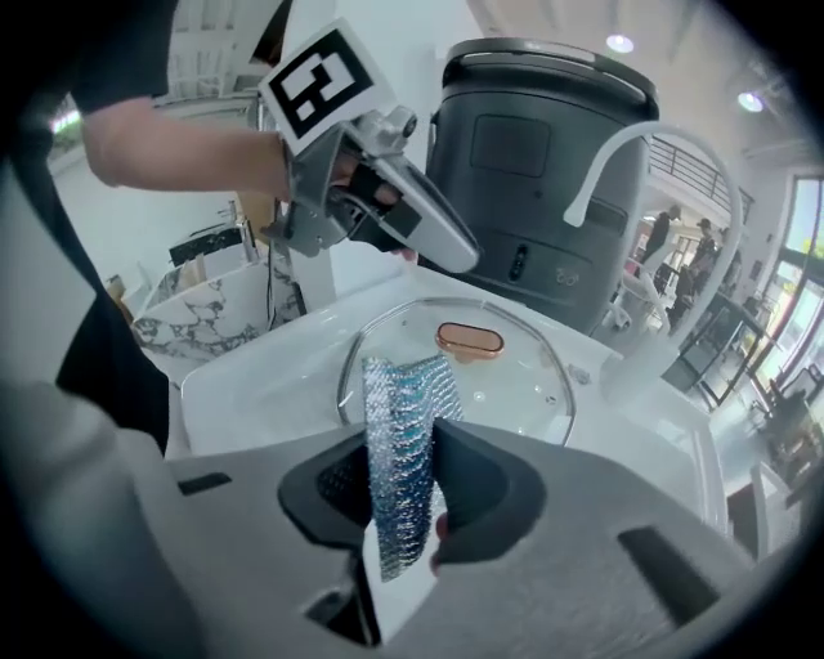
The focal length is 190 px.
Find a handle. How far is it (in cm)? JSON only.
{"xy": [470, 340], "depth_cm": 19.6}
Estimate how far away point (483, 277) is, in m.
0.469
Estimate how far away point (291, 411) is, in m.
0.190
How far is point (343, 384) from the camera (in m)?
0.226
